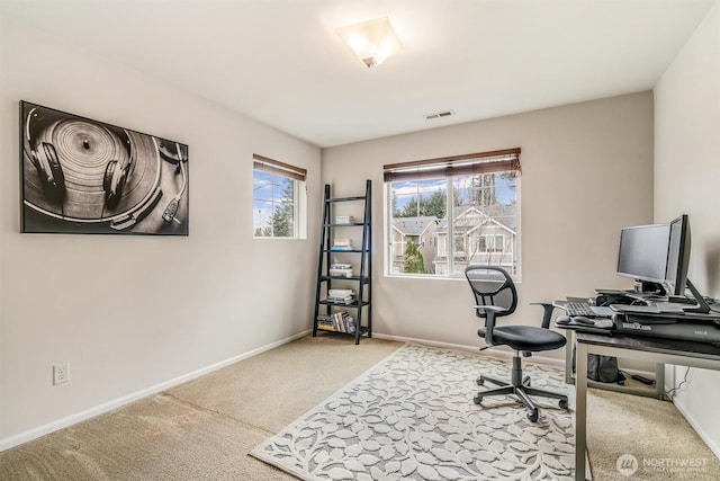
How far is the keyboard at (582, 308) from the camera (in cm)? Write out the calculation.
Edge pixels: (564, 309), (593, 311)
Real size ≈ 16.5 cm
Size in pixels = √((593 - 564)² + (311 - 309)²) = 29 px
Focal length ≈ 340 px
Depth = focal length × real size / size in pixels = 340 × 16.5 / 29 = 193.4 cm
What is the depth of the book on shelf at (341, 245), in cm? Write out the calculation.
Edge pixels: (331, 247), (352, 247)
Real size ≈ 26.6 cm
Size in pixels = 352 - 331 = 21 px
Depth = focal length × real size / size in pixels = 340 × 26.6 / 21 = 430.7 cm
